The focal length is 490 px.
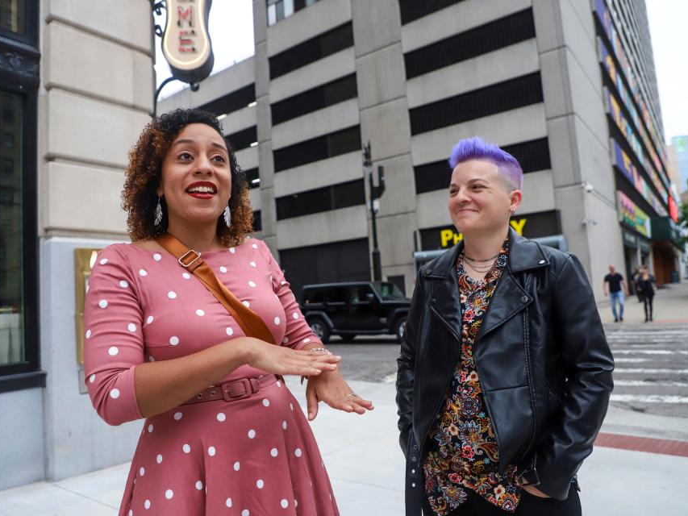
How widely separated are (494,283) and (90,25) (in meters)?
4.78

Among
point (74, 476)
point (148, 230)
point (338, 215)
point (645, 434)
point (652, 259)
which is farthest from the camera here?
point (652, 259)

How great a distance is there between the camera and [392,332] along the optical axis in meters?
14.8

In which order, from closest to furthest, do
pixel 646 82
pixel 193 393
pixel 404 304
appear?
pixel 193 393 < pixel 404 304 < pixel 646 82

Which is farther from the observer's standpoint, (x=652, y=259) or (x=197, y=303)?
(x=652, y=259)

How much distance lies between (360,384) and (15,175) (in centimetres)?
629

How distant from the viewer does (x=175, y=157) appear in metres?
1.58

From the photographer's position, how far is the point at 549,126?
22.2m

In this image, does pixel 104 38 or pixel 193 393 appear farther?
pixel 104 38

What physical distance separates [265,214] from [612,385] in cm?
3081

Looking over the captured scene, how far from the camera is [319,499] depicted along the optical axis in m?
1.67

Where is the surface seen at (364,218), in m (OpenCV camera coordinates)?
(1.15, -2.18, 27.39)

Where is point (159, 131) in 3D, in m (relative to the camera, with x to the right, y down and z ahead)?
(-0.61, -0.42, 1.61)

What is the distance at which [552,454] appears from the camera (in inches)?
67.2

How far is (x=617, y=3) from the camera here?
125 ft

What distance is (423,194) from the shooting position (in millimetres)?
25536

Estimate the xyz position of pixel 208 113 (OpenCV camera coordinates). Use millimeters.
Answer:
(-471, -503, 1694)

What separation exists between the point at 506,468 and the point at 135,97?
16.4 ft

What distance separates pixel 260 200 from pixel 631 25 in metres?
39.5

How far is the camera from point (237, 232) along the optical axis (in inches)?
71.7

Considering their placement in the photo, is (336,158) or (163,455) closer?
(163,455)

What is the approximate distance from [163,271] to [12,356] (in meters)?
3.82

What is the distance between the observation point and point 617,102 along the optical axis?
1272 inches
